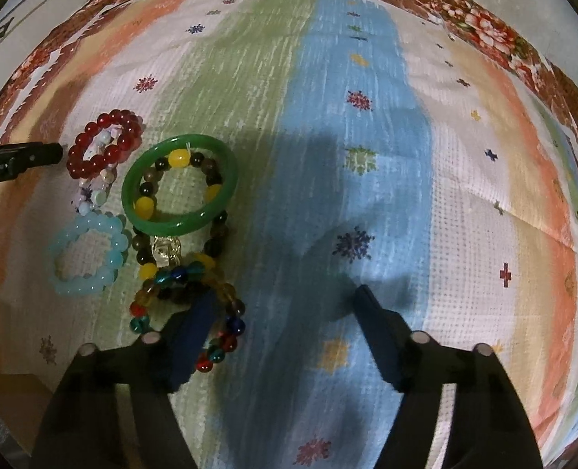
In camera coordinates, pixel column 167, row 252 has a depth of twelve centimetres.
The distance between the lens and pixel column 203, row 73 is seventeen centimetres.
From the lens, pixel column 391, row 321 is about eight centimetres away.
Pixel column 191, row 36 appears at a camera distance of nineteen centimetres.
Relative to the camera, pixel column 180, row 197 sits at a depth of thirteen centimetres.
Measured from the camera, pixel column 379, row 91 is seventeen centimetres away.
